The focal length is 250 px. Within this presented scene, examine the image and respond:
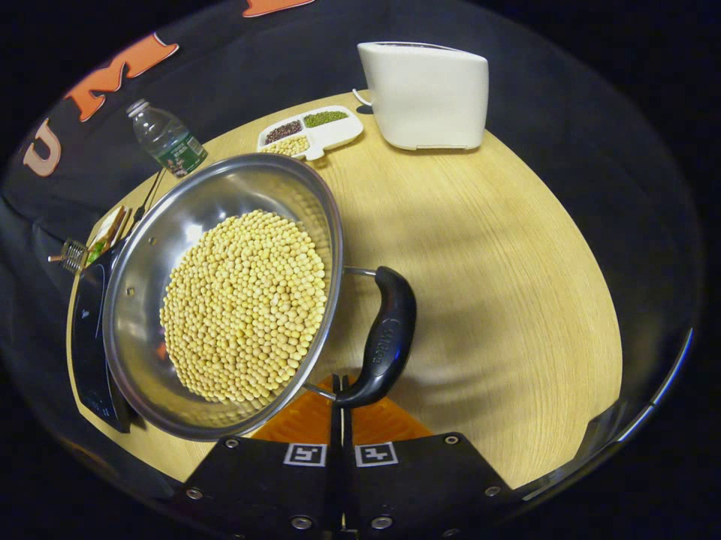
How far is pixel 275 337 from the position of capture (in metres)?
0.163

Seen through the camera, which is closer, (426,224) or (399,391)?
(399,391)

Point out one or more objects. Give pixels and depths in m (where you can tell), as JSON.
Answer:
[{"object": "bottle", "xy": [167, 143], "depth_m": 0.191}, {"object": "toaster", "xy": [427, 94]}, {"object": "tabletop", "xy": [493, 262], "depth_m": 0.177}, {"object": "pot", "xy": [224, 292], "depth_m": 0.190}]

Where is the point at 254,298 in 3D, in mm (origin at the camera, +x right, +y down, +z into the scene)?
(-86, 26, 182)

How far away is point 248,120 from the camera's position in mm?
460

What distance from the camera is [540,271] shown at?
0.164 meters

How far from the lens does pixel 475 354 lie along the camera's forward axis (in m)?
0.149

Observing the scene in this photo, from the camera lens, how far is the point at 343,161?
0.871ft

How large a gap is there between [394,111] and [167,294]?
331mm

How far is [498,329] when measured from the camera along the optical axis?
153mm

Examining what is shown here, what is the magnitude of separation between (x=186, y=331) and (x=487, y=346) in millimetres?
259

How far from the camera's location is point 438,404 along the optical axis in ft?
0.451

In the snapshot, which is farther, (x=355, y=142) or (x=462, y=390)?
(x=355, y=142)

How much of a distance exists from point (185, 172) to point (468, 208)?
0.352 metres

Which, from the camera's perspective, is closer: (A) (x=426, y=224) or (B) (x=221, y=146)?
(A) (x=426, y=224)

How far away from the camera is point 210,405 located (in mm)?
135

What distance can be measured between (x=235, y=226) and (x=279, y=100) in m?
0.483

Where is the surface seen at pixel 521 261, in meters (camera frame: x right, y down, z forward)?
(0.137, -0.009, 0.172)
